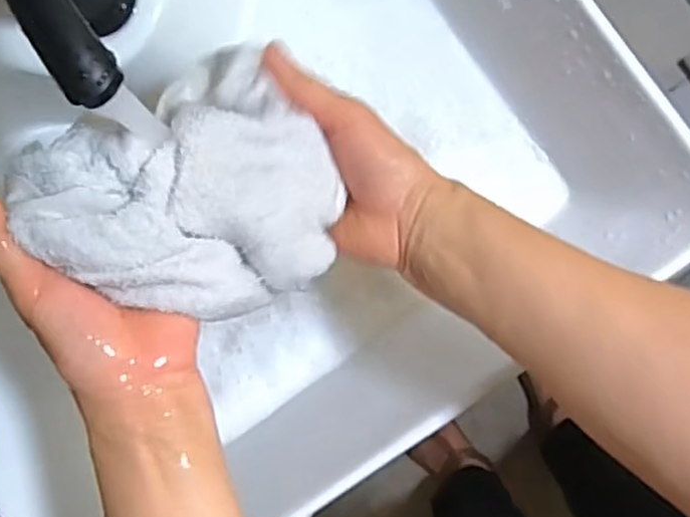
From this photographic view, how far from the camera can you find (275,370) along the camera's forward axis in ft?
1.695

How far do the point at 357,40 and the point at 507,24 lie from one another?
11.4cm

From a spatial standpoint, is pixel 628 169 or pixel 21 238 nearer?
pixel 21 238

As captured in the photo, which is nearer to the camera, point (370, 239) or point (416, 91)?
point (370, 239)

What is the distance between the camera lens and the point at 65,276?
0.321 metres

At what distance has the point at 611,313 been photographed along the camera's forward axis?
0.974 feet

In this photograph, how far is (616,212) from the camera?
450mm

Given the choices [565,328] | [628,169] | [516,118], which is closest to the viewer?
[565,328]

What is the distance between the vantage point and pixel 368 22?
0.506 m

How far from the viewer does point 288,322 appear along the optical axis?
516 mm

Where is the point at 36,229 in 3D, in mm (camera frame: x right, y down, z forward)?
(-141, -14, 313)

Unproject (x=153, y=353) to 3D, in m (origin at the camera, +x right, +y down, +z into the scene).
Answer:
(-0.093, 0.045, 0.335)

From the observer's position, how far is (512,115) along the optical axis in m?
0.491

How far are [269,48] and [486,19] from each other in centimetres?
16.3

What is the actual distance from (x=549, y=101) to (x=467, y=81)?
0.210ft

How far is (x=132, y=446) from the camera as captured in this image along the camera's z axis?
327mm

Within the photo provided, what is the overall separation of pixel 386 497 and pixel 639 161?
94.9 cm

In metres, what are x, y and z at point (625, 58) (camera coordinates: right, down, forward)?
(0.155, -0.112, 0.395)

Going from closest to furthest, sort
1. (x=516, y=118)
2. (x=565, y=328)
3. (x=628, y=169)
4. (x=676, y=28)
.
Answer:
1. (x=565, y=328)
2. (x=628, y=169)
3. (x=516, y=118)
4. (x=676, y=28)

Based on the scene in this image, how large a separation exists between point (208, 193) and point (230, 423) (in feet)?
0.763

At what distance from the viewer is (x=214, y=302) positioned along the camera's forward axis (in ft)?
1.144

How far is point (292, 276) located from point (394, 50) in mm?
222

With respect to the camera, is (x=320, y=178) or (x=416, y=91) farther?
(x=416, y=91)
